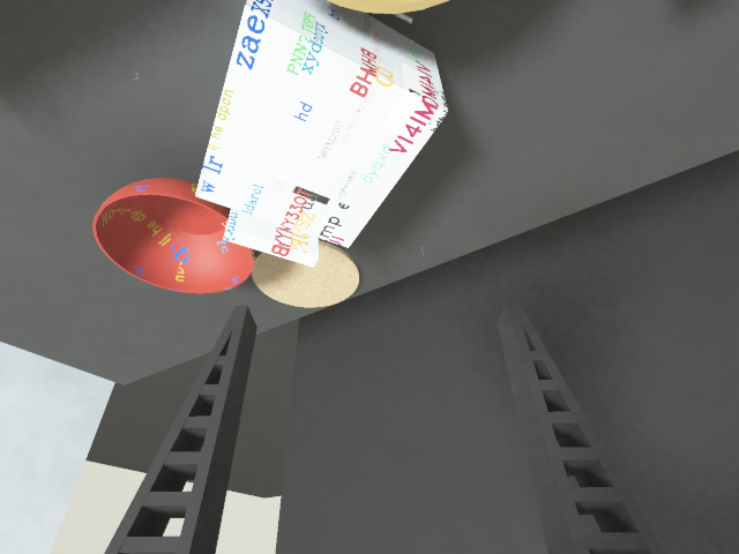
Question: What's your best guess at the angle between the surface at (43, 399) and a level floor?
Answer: About 90°.

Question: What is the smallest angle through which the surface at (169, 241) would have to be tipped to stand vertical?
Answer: About 48°.

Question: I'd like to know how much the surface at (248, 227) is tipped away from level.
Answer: About 80°.

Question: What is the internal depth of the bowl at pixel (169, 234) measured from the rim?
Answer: About 0.038 m.

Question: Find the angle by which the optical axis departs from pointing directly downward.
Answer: About 52°.

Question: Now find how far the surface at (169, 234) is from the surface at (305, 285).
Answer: About 0.119 m.

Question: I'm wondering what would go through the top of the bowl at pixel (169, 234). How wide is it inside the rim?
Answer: About 0.098 m.

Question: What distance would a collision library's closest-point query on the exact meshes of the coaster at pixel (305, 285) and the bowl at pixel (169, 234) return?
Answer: About 0.024 m.

